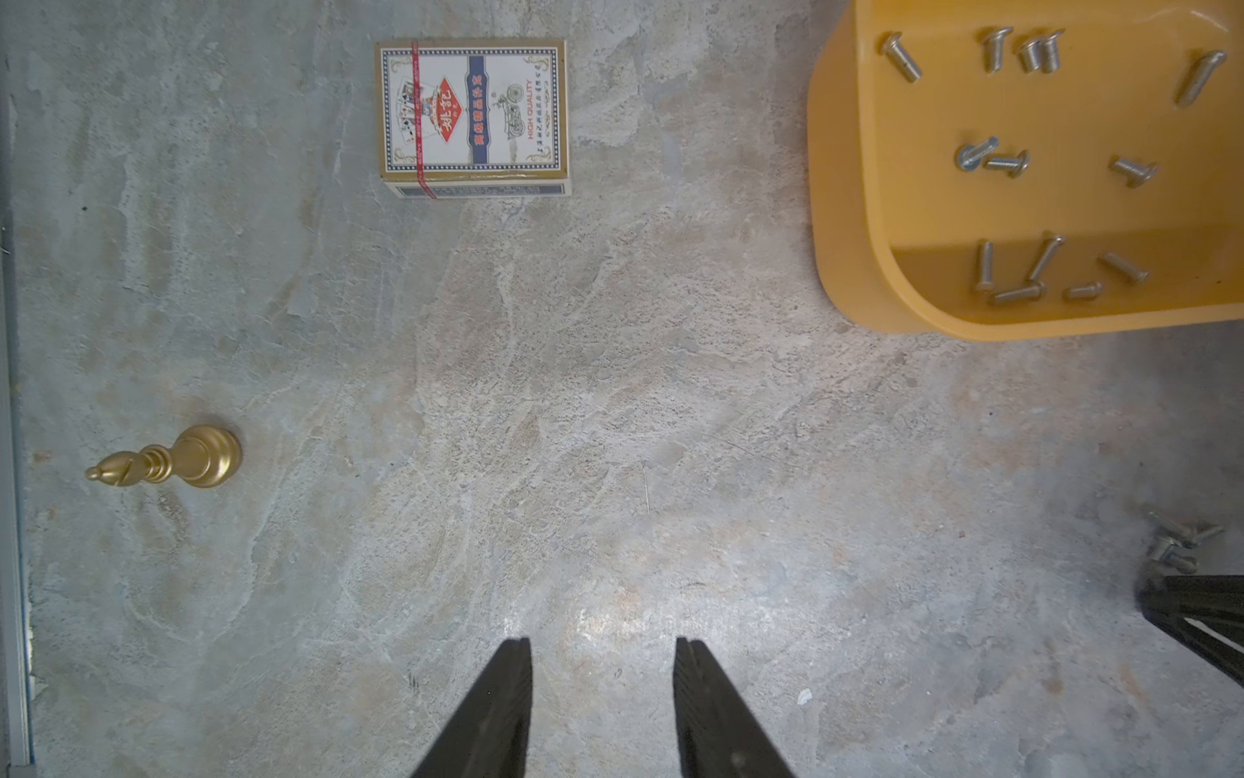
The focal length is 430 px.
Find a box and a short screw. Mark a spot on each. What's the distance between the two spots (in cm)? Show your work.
Box: at (473, 122), depth ≈ 19.9 cm
Short screw: at (891, 47), depth ≈ 21.0 cm
Offset across the image ≈ 20.3 cm
Depth offset = 21.0 − 19.9 = 1.1 cm
Total distance = √(offset across the image² + depth offset²) = √(20.3² + 1.1²) = 20.3 cm
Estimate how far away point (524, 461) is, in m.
0.224
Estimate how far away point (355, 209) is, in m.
0.217
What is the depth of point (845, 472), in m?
0.226
